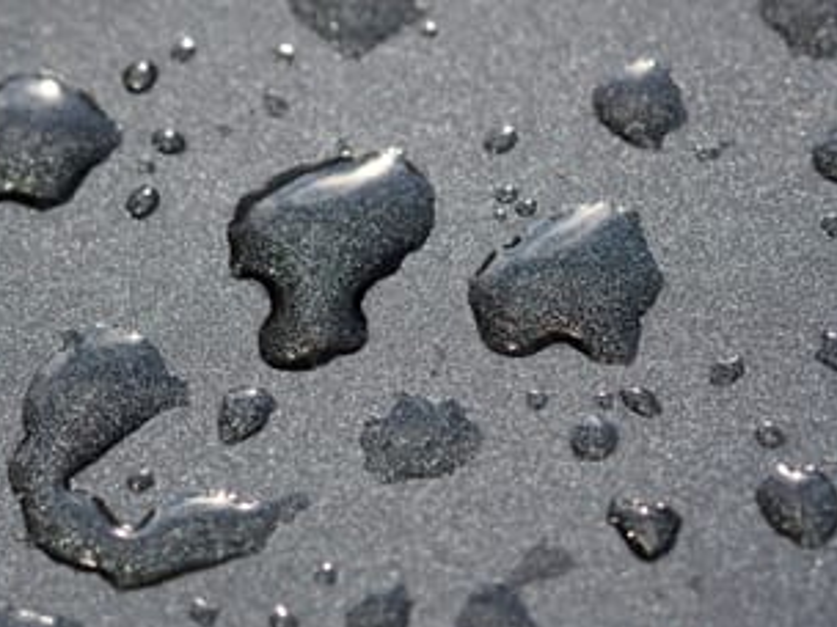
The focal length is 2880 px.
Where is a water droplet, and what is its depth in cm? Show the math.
Pixel: (89, 430)
Edge pixels: (42, 367), (202, 567)
Size in the image = √((202 − 42)² + (567 − 367)²) = 256 px
Physical size ≈ 1.2 cm
Distance = focal length × physical size ÷ size in the image = 2880 × 1.2 ÷ 256 = 13.5 cm
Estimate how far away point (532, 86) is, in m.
0.147
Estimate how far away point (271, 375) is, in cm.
13.7
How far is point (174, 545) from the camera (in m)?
0.131
